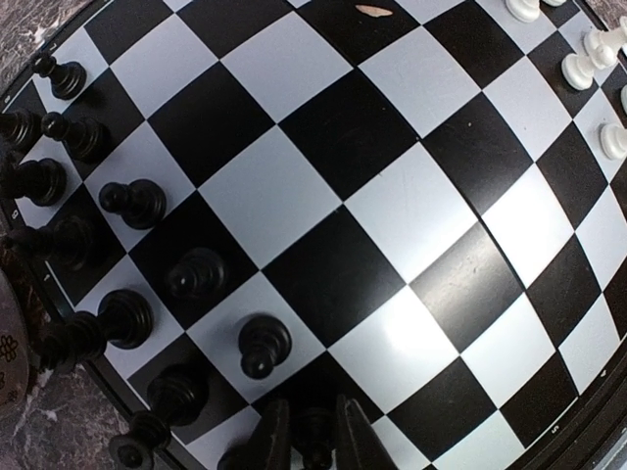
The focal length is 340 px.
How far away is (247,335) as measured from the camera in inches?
3.68

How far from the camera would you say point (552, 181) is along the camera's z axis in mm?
98

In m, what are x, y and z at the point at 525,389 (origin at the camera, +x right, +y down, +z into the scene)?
(0.083, 0.057, 0.098)

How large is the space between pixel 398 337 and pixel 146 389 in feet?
0.282

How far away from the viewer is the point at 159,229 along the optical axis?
0.099 meters

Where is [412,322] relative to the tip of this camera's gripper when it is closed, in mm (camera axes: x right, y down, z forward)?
(31, -27, 6)

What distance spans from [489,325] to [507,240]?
29mm

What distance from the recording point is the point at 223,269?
0.095 meters

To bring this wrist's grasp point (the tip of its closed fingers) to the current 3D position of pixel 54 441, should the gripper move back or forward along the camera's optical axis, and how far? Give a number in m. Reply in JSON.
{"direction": "forward", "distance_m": 0.023}

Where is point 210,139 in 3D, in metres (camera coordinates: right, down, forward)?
(-0.029, -0.030, 0.099)

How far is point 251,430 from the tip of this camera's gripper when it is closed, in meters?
0.024

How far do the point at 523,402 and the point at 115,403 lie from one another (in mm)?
153

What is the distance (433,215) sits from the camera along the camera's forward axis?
98 mm

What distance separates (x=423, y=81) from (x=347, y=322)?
0.267ft

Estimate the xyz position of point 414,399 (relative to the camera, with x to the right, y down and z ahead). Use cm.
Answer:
(3.6, 5.4, 9.8)

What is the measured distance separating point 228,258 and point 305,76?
0.061 m

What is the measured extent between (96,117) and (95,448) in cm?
14.6

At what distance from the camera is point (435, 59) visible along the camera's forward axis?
98 mm

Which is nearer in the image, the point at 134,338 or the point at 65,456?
the point at 134,338

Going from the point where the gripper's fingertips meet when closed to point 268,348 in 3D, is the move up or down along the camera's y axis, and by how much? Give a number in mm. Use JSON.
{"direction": "up", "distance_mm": 26}

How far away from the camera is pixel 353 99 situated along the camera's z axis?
9.9cm

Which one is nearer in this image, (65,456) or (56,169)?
(56,169)

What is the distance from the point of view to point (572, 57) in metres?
0.093

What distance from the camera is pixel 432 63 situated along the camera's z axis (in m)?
0.098
